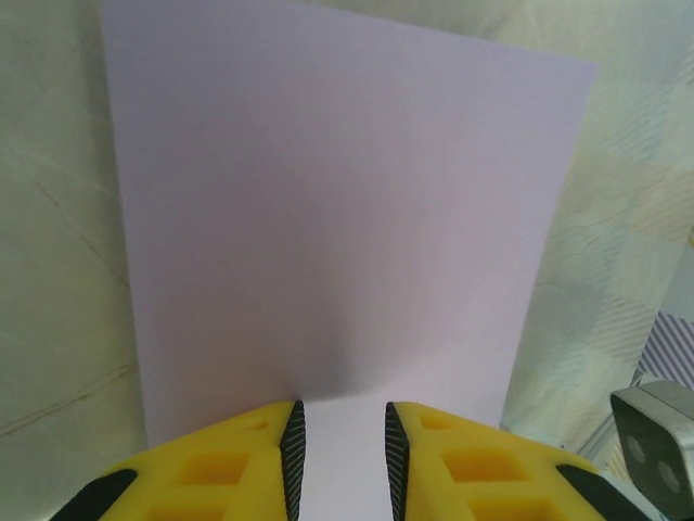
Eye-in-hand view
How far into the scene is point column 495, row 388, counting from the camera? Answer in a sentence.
The depth of point column 495, row 388 is 20.9 cm.

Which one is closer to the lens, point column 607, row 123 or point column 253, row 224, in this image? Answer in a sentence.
Of the two, point column 607, row 123 and point column 253, row 224, the one nearest the camera is point column 253, row 224.

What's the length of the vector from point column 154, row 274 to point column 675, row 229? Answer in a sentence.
Taking depth into account, point column 154, row 274 and point column 675, row 229 are 46.2 cm apart.

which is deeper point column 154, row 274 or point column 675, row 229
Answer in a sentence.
Of point column 154, row 274 and point column 675, row 229, the one sitting further away is point column 675, row 229.

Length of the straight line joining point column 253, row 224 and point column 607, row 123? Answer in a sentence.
A straight line from point column 253, row 224 to point column 607, row 123 would be 18.8 cm long.

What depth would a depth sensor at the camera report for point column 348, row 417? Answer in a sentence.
Seen from the camera, point column 348, row 417 lies at a depth of 13.3 cm.

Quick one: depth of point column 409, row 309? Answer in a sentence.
The photo places point column 409, row 309 at a depth of 13.5 cm.

